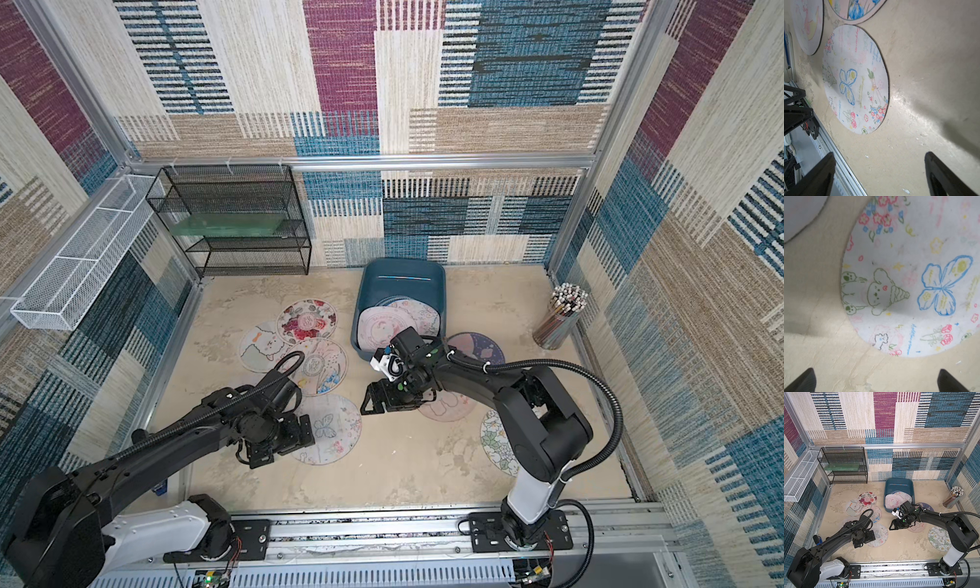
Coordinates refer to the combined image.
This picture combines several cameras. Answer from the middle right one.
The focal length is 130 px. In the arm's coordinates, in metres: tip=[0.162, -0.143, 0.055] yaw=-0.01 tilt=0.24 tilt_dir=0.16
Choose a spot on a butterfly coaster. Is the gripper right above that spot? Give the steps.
Butterfly coaster: pixel (939, 283)
Going straight down, the gripper lands at: (873, 338)
Gap right in the image ≈ 0.066 m
Gap up in the image ≈ 0.053 m
Image right, in the arm's axes = (cos(yaw), sin(yaw)) = (cos(-0.01), sin(-0.01)) = (1.000, -0.010)
Image up, in the arm's axes = (-sin(yaw), cos(yaw)) = (0.010, 1.000)
Move = gap right · image right + gap up · image up = 0.066 · (1.000, -0.010) + 0.053 · (0.010, 1.000) = (0.067, 0.052) m
New position = tip + move = (0.162, -0.143) + (0.067, 0.052) = (0.229, -0.091) m
Length of the move = √(0.067² + 0.052²) = 0.085 m
Lined up (within 0.02 m)? 0.085 ≥ 0.02, so no
